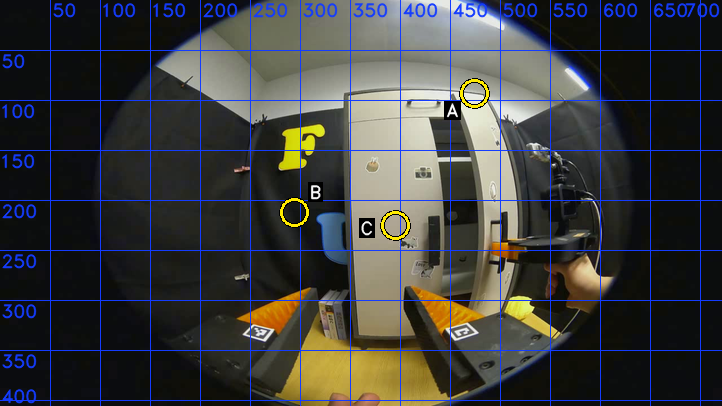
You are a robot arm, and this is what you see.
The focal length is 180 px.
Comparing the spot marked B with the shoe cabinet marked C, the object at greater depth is the spot marked B.
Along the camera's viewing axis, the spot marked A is 0.441 meters out.
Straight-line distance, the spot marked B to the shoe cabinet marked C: 0.622 meters.
